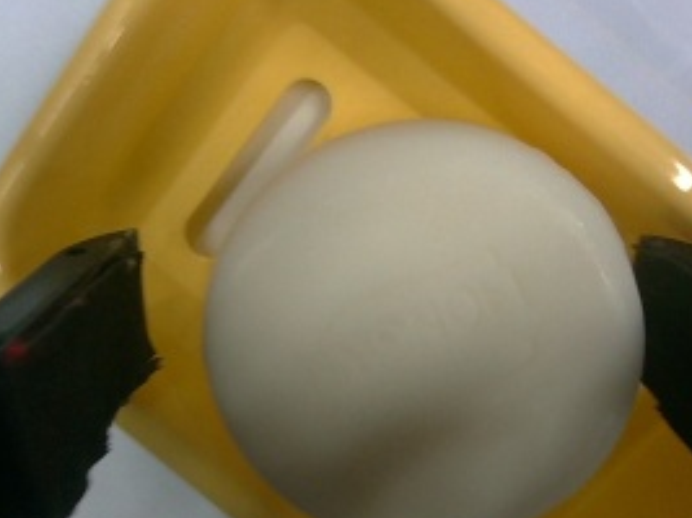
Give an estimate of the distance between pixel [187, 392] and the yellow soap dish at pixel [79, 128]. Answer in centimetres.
5.5 cm

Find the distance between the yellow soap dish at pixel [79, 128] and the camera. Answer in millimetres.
91 mm

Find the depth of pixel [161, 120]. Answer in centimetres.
10.5 cm

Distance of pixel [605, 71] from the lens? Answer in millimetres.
114 mm

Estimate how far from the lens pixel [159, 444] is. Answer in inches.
3.9 in

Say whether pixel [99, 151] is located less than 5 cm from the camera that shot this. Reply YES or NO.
NO

